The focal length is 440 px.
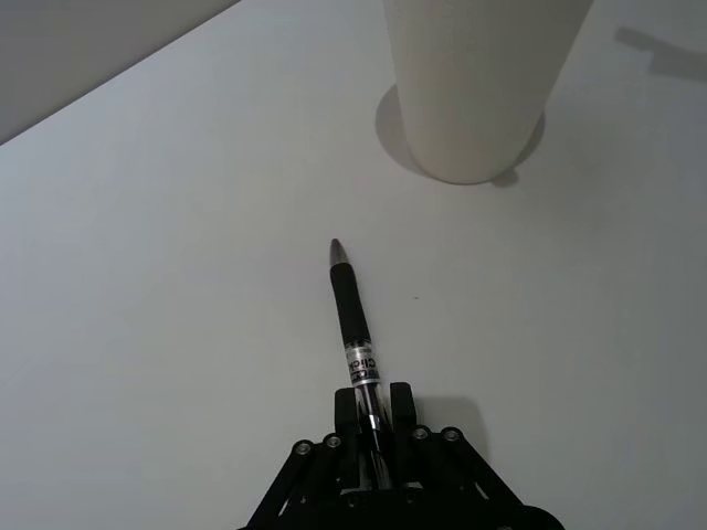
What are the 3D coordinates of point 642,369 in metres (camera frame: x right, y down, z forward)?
(0.115, 0.044, 0.172)

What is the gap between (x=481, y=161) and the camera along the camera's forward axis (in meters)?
0.205

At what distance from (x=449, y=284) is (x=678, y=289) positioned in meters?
0.098

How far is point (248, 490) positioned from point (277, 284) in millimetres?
86

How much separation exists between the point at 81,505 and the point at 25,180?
0.615 ft

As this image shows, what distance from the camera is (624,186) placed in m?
0.212

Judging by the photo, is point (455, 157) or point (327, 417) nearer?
point (327, 417)

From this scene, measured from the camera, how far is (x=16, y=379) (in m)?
0.193

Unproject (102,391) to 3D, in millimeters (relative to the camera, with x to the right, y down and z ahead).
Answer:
(-110, 58, 187)

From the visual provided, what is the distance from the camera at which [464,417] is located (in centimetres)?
16.9

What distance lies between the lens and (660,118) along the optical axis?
230 millimetres

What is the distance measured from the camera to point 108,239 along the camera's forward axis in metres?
0.227

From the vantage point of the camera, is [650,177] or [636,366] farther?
[650,177]

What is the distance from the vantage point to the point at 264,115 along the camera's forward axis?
26.2 centimetres

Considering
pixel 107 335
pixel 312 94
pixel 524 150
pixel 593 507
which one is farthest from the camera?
pixel 312 94

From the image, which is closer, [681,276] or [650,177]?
[681,276]

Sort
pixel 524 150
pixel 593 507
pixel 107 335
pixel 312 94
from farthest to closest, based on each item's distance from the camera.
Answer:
pixel 312 94, pixel 524 150, pixel 107 335, pixel 593 507

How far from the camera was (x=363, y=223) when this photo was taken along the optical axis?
217 millimetres

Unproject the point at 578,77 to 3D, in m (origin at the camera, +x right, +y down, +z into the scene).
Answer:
(0.129, -0.105, 0.251)

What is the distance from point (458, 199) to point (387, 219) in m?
0.037

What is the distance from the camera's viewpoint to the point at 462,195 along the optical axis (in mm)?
218

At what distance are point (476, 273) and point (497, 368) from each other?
4.3cm

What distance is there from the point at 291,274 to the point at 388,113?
0.374 ft
